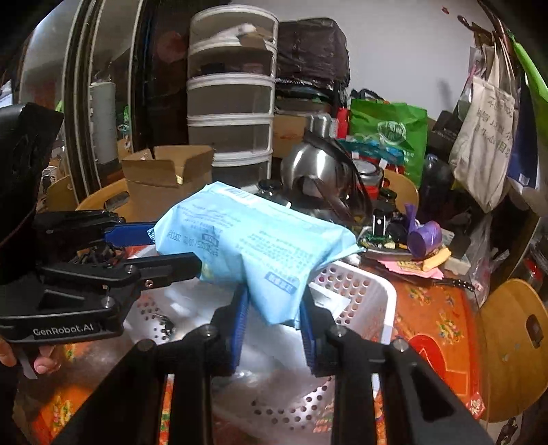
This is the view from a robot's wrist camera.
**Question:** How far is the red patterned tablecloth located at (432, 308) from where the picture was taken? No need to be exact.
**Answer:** About 31 centimetres from the camera.

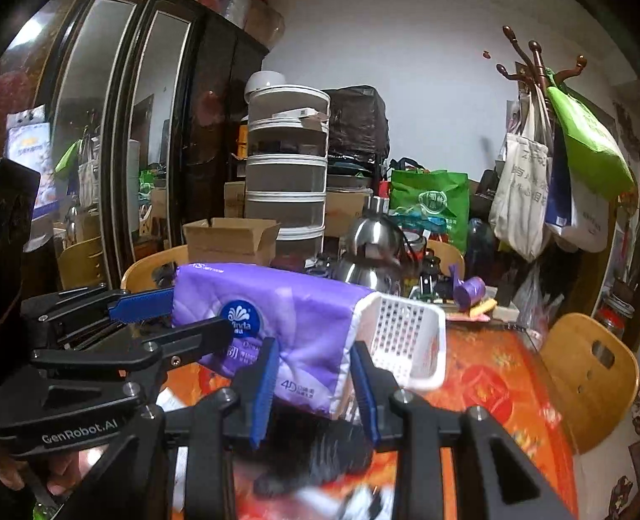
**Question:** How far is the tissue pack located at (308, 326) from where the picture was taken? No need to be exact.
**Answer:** About 11 centimetres from the camera.

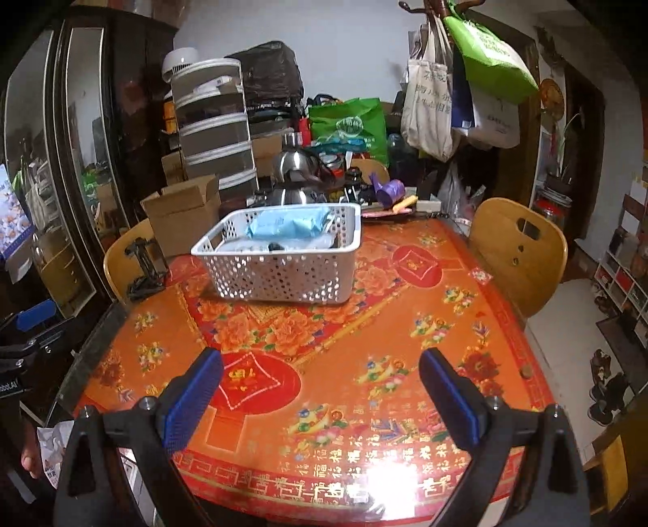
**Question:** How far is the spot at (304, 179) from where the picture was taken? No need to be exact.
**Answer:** About 58 centimetres from the camera.

